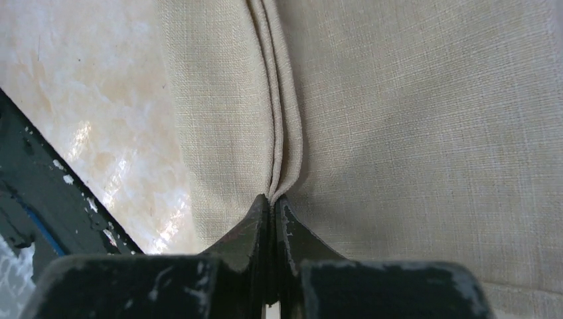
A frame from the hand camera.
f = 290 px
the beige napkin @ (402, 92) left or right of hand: right
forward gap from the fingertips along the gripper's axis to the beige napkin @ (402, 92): 2 centimeters
